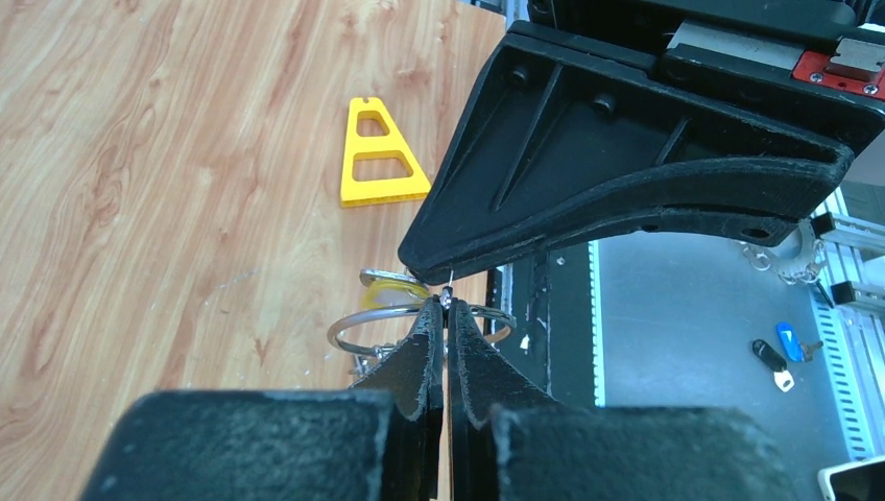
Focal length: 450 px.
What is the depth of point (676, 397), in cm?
49.4
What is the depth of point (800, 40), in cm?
10.3
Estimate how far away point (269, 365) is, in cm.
38.9
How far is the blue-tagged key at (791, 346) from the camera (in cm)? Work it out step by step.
Actual size ≈ 5.0 cm
Edges: (782, 323), (798, 361)
Size in pixels = √((798 - 782)² + (361 - 323)²) = 41 px
Depth = focal length · actual size / size in pixels = 450 · 5.0 / 41 = 54.9 cm
